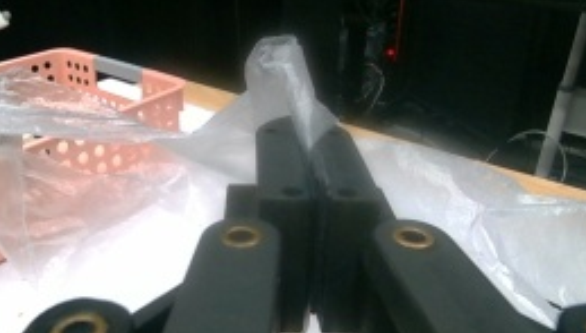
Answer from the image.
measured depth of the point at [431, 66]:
6 ft
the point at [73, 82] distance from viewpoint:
2 ft
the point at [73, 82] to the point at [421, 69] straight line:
5 ft
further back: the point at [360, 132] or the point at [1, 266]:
The point at [360, 132]
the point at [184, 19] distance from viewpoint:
5 ft
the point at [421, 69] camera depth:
7 ft
